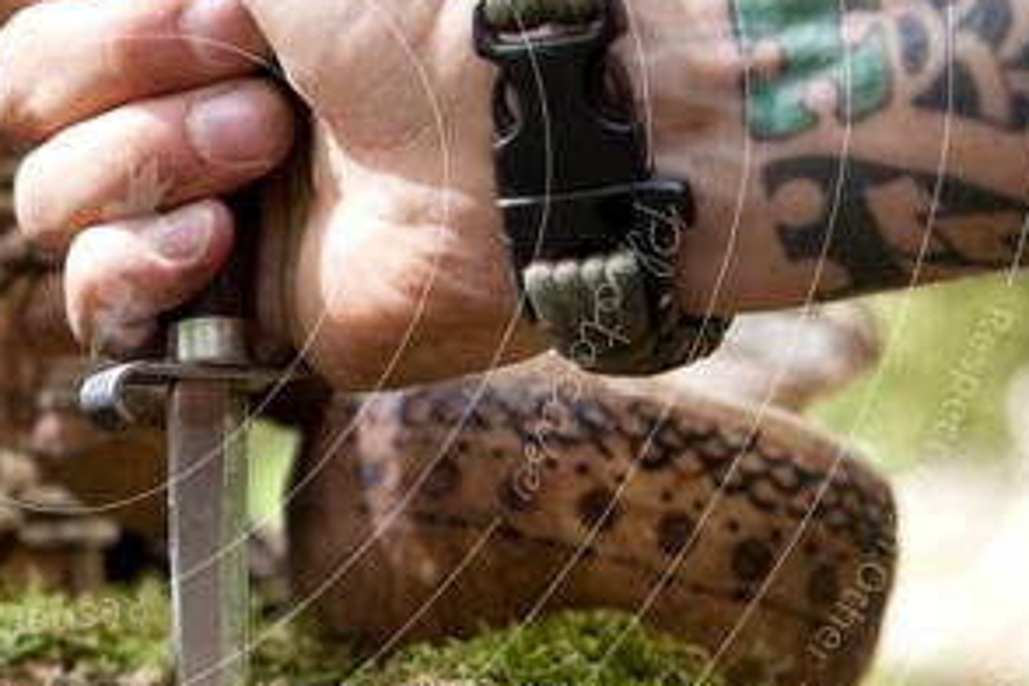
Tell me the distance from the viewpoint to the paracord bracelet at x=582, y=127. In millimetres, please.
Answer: 772
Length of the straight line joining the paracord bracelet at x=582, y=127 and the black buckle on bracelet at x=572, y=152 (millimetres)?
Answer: 6
